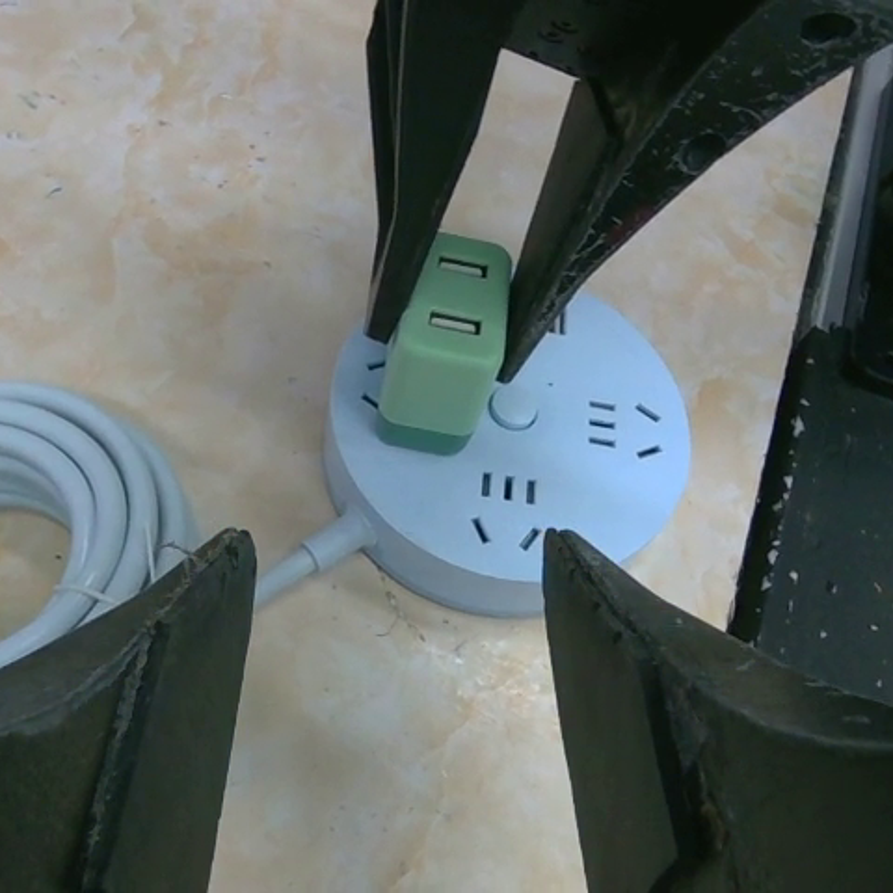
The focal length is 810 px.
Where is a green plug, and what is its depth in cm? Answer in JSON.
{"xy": [445, 348], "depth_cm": 19.0}
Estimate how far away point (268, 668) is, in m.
0.22
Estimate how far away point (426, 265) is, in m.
0.20
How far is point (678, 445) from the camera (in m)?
0.24
